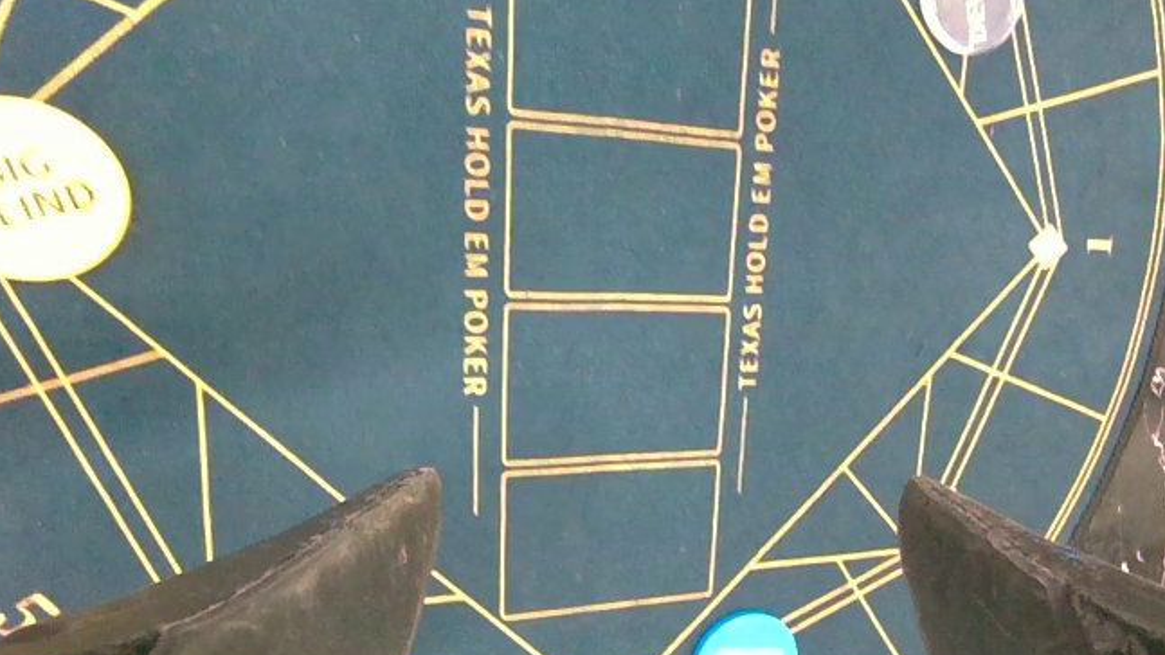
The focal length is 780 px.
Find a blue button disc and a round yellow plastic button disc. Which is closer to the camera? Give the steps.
Blue button disc: at (746, 648), depth ≈ 34.0 cm
Round yellow plastic button disc: at (31, 200), depth ≈ 22.1 cm
Compare the depths: 22.1 < 34.0
Closer to the camera: round yellow plastic button disc
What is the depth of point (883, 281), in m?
0.334
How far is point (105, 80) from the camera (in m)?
0.226
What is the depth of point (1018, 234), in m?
0.355
